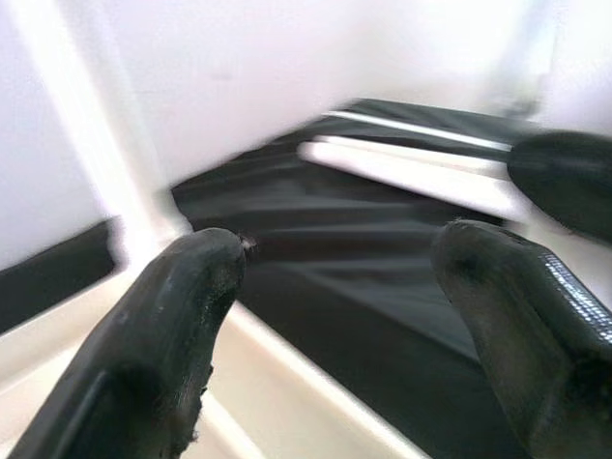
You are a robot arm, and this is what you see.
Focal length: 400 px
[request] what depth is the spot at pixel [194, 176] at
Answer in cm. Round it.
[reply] about 55 centimetres
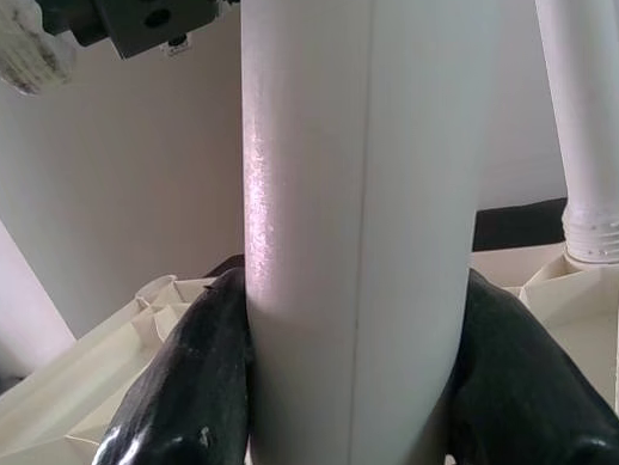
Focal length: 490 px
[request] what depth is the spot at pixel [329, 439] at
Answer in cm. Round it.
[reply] about 7 centimetres
